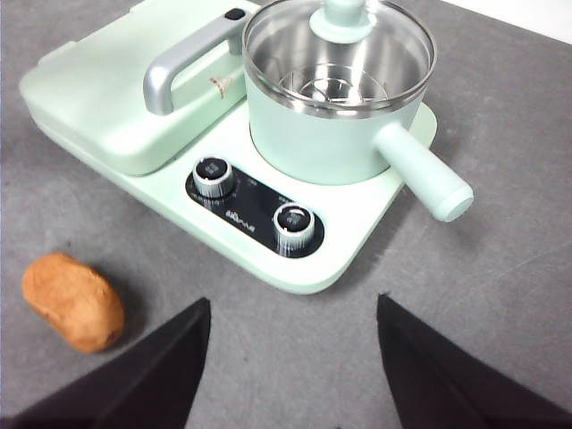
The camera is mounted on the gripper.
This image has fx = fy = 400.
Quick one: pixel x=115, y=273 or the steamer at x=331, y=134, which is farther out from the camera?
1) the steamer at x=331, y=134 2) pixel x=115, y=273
2)
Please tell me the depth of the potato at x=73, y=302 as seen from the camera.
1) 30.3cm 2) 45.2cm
1)
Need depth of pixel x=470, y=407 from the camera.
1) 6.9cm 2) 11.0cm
1)
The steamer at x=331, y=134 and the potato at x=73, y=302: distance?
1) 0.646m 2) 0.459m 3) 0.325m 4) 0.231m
4)
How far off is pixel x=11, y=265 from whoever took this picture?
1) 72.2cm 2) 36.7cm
2)
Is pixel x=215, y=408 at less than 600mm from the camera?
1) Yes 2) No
1)
